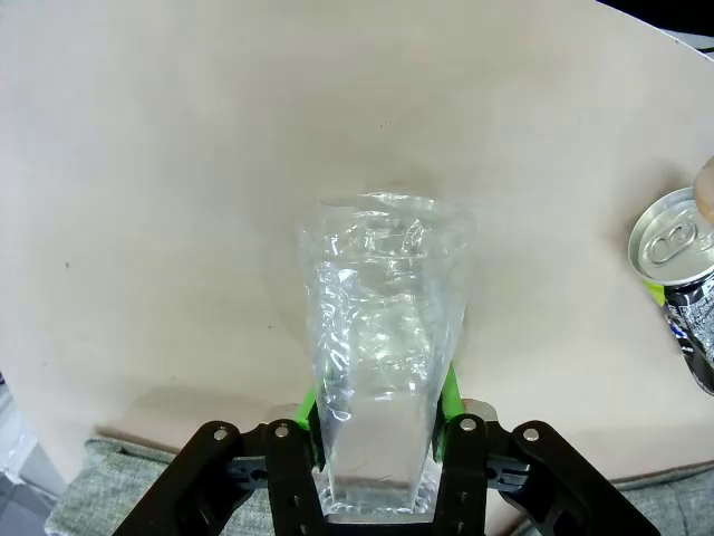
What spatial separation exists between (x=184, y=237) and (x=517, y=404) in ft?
0.614

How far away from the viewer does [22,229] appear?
16.9cm

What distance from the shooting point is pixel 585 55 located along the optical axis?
0.391 ft

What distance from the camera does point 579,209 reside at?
14.8cm

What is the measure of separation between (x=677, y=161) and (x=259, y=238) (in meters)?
0.187

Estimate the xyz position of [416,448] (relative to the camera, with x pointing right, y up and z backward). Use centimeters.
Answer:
(1.8, -5.5, -11.9)

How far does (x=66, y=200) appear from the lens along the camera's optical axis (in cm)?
15.9

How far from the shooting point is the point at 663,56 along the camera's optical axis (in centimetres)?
11.3

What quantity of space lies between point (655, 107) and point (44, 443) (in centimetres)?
50.3

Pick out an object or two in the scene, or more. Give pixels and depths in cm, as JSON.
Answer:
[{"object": "squashed bottle", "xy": [379, 325], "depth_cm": 12.6}]

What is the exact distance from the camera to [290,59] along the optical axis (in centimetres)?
12.9

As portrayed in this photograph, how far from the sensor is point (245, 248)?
0.166m

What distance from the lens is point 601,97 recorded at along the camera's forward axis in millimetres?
126

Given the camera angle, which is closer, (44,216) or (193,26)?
(193,26)

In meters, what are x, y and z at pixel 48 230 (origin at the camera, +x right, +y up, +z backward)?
(-0.165, 0.023, -0.168)

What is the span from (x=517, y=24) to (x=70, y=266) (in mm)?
235

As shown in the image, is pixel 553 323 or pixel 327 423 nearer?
pixel 327 423

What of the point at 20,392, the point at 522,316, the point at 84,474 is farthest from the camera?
the point at 20,392
